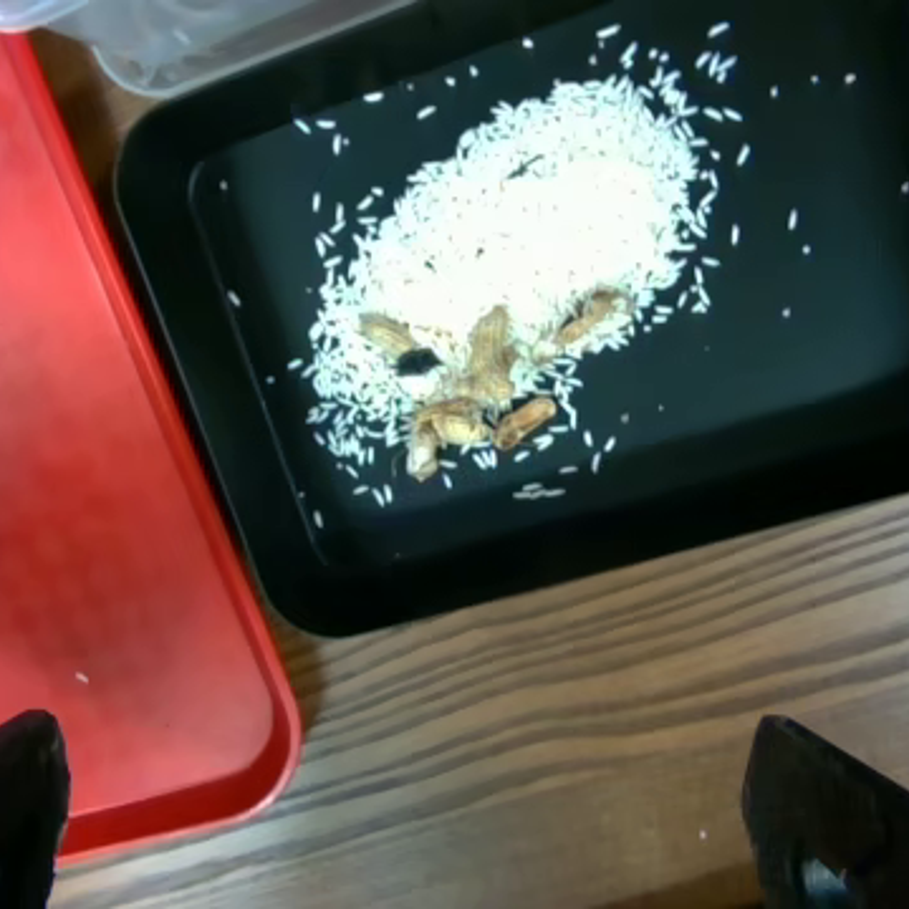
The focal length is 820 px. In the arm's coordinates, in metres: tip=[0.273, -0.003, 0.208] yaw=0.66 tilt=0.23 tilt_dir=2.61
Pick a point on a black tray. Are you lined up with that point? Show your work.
Black tray: at (874, 377)
Spot straight below the gripper: (456, 430)
Offset right in the picture ≈ 0.145 m
Offset up in the picture ≈ 0.020 m
Picture right, in the arm's axes = (cos(yaw), sin(yaw)) = (cos(0.66), sin(0.66)) = (0.790, 0.613)
Picture up, in the arm's axes = (-sin(yaw), cos(yaw)) = (-0.613, 0.790)
Move = offset right * picture right + offset up * picture up = 0.145 * (0.790, 0.613) + 0.020 * (-0.613, 0.790) = (0.102, 0.105) m
Target = tip + move = (0.273, -0.003) + (0.102, 0.105) = (0.375, 0.102) m
Distance to move = sqrt(0.102^2 + 0.105^2) = 0.146 m
Lined up (within 0.02 m)? 0.146 >= 0.02, so no
